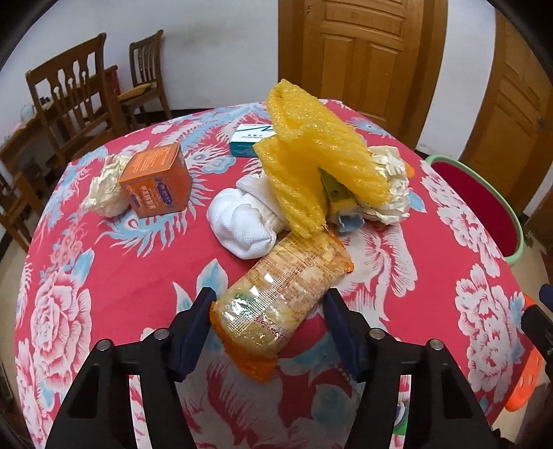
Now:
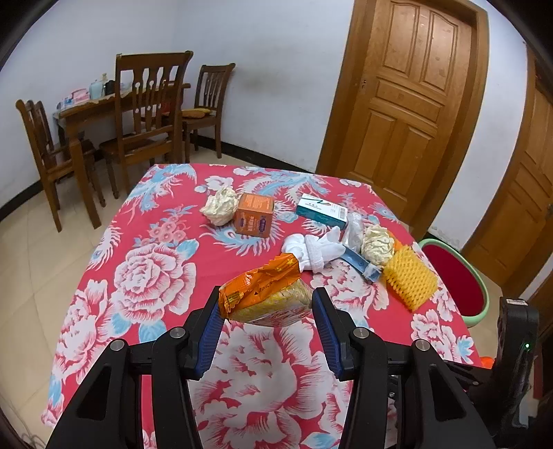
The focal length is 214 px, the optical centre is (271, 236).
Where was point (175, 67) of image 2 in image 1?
[92, 55]
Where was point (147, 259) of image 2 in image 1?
[49, 299]
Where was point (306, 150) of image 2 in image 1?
[263, 87]
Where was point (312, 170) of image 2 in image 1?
hidden
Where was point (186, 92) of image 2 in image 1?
[120, 76]
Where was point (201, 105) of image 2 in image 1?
[140, 82]
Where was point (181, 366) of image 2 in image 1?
on the gripper
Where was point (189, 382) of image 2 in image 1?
out of view
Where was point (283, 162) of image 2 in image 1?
hidden
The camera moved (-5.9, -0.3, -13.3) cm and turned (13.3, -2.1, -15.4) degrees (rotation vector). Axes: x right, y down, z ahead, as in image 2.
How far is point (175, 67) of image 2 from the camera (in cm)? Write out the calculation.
In image 1: (92, 55)
Lens distortion: too large to triangulate
Depth ≈ 82.8 cm
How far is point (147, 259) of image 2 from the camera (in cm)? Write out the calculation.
In image 1: (49, 299)
Lens distortion: too large to triangulate
Depth ≈ 24.2 cm
